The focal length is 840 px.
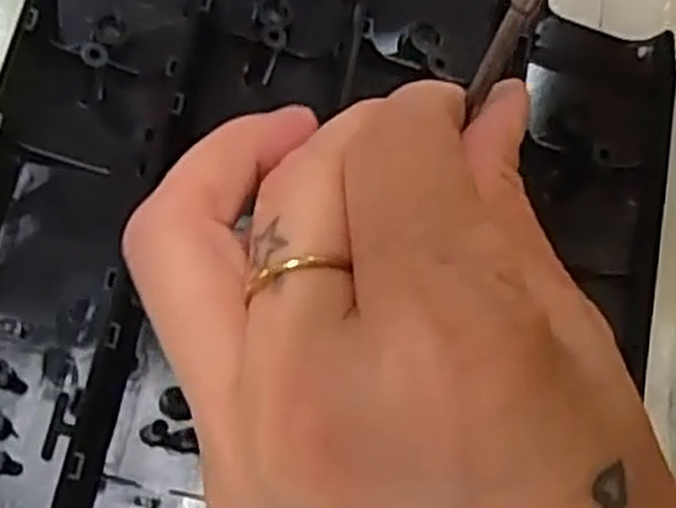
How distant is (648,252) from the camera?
10.46 inches

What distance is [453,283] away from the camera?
4.37 inches

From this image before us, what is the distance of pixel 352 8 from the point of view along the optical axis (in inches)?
11.87

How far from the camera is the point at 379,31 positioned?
11.70 inches

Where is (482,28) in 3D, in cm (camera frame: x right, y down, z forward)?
(4.9, -7.5, 29.8)

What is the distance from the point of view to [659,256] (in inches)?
10.73

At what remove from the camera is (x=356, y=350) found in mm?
113

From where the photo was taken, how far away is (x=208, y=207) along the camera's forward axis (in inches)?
5.57

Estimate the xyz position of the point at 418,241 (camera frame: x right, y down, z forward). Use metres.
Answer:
(0.011, -0.001, 0.117)

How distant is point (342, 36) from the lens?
0.299 metres

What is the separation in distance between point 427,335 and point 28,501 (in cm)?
17.3

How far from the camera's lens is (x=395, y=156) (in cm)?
12.9

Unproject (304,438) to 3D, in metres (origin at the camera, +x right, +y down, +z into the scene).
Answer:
(-0.005, 0.025, 0.112)
